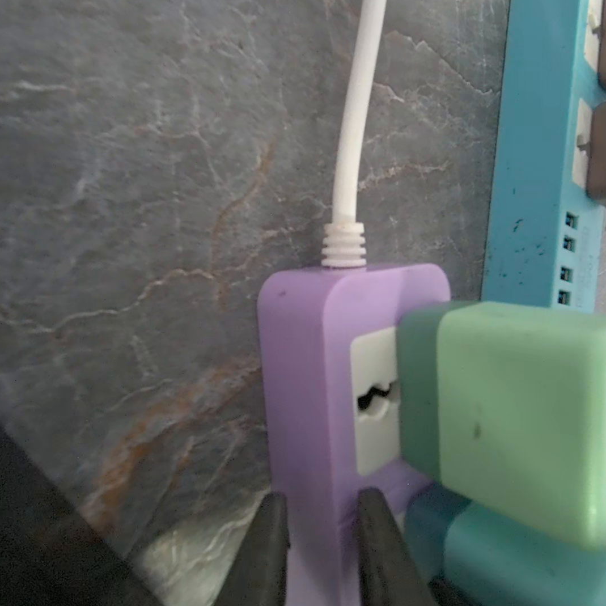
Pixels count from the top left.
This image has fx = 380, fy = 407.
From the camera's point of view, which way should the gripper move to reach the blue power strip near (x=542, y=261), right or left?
right
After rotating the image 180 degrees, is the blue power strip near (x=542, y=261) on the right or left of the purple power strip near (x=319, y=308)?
left
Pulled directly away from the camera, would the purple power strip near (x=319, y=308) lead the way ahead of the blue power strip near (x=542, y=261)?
no
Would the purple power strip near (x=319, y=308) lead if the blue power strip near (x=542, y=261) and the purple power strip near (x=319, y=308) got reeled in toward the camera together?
yes
